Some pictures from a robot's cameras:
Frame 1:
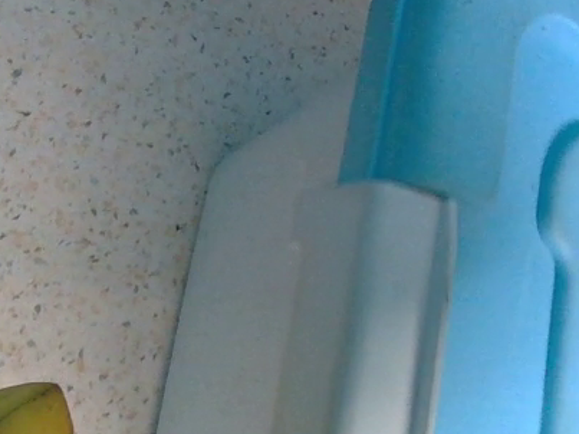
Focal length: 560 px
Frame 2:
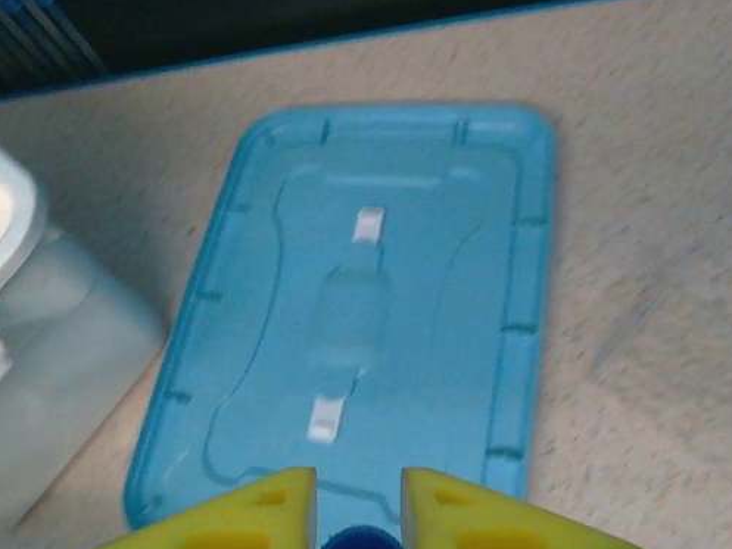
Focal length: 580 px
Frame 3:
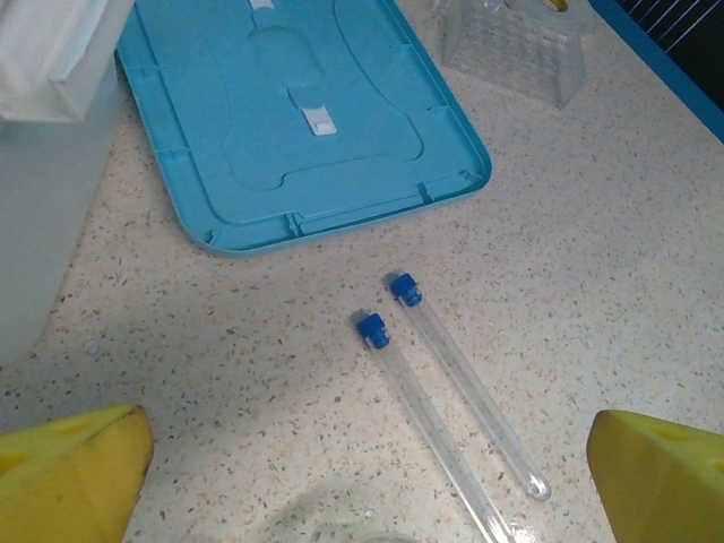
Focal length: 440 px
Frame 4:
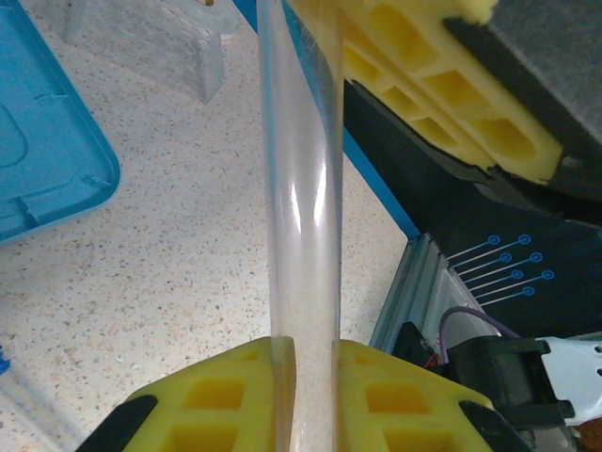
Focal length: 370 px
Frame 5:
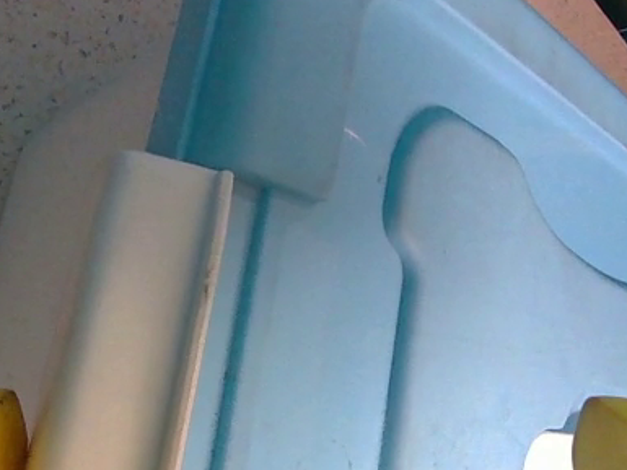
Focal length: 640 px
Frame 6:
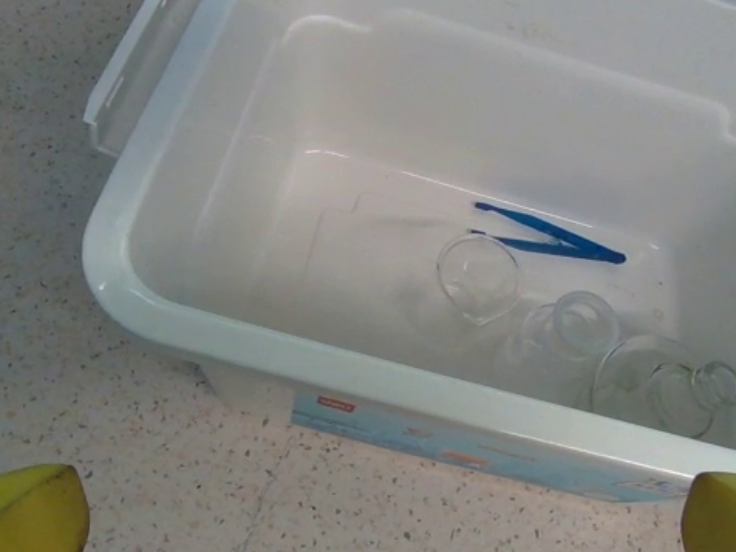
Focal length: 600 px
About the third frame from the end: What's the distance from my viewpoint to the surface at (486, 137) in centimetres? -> 6.1 cm
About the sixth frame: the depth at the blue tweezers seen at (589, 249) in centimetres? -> 41.2 cm
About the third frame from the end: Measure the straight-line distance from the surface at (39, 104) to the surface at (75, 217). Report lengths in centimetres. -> 8.7 cm
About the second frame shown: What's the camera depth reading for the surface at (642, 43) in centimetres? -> 42.8 cm
